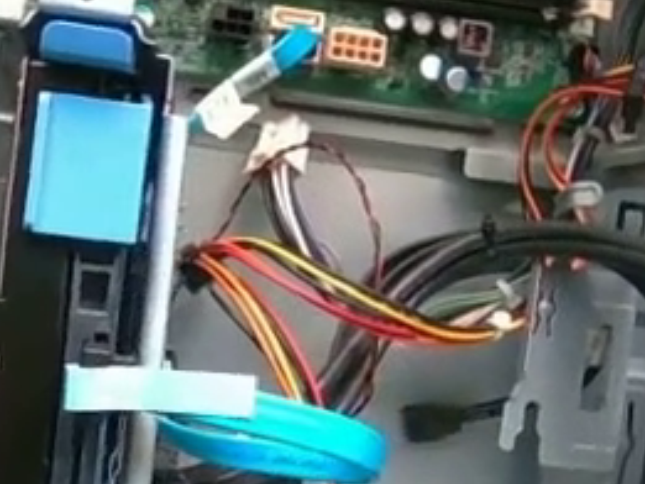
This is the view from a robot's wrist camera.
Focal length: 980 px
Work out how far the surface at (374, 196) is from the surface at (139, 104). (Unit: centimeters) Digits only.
17.6
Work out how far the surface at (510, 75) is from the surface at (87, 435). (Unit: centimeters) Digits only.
21.8
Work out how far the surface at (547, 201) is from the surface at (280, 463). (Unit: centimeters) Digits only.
16.7
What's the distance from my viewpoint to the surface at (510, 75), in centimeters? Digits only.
34.8
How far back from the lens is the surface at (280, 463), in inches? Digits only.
8.8
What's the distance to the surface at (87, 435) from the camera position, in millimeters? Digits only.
183
